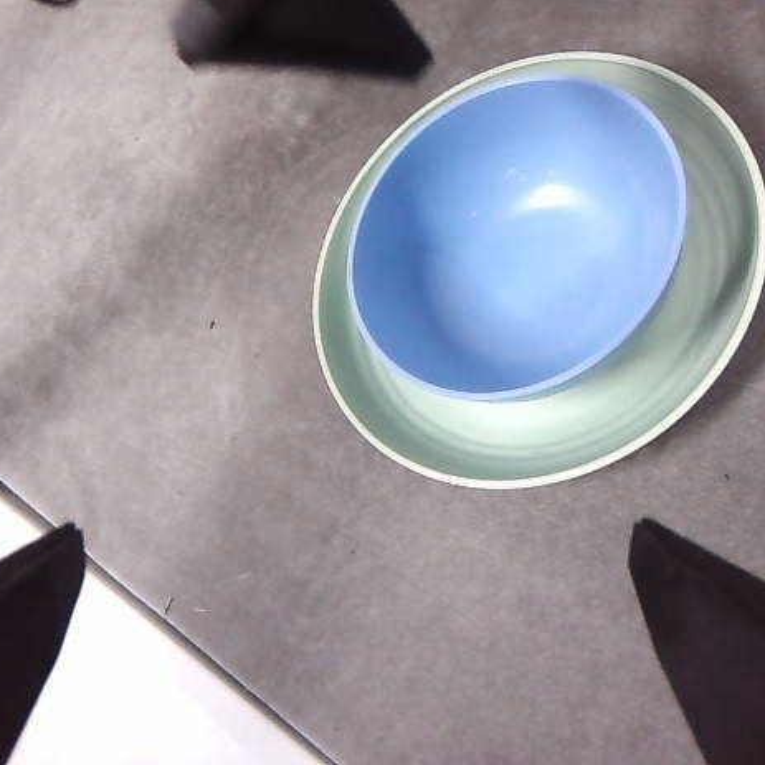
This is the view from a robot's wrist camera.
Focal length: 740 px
In the left-right direction, the green plate at (551, 438) is displaced from the claw by 8 cm right.
In the gripper's forward direction, the gap from the tips to the bowl at (517, 235) measures 24 cm.
The remaining forward travel before the fingers are even with the green plate at (551, 438) is 18 cm.
The side of the gripper that the bowl at (517, 235) is on is the right.
